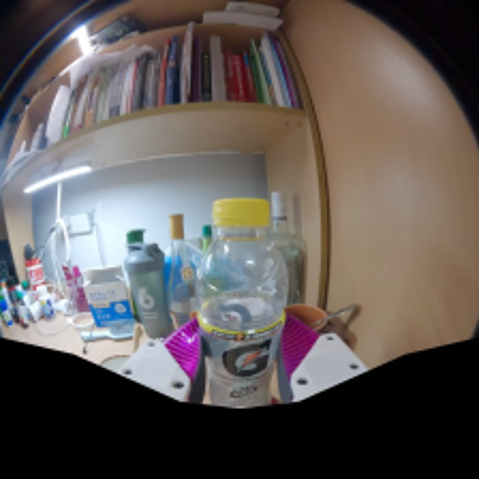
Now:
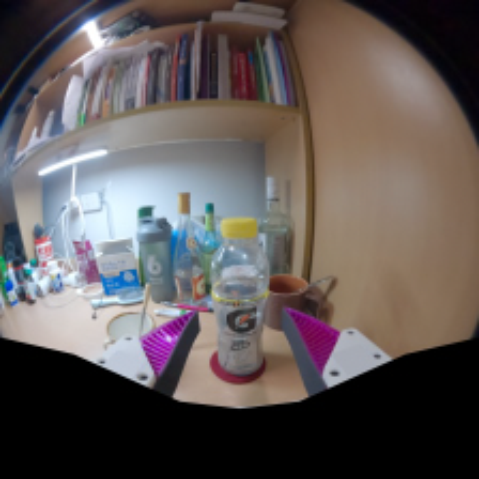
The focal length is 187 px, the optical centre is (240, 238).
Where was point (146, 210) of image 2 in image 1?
[136, 234]
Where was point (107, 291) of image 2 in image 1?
[99, 323]
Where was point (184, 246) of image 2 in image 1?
[180, 277]
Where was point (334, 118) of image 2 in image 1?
[348, 119]
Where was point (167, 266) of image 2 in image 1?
[161, 298]
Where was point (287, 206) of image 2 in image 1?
[297, 225]
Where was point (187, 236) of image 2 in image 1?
[182, 265]
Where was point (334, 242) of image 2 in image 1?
[357, 265]
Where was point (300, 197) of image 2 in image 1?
[312, 214]
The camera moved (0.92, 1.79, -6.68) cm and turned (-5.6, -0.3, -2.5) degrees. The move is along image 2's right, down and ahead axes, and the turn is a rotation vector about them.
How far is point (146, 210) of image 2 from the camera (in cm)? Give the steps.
In image 1: (136, 234)
Lens distortion: too large to triangulate
Depth by eye ≈ 49.2 cm
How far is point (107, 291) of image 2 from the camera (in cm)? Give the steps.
In image 1: (99, 323)
Lens distortion: too large to triangulate
Depth by eye ≈ 44.7 cm
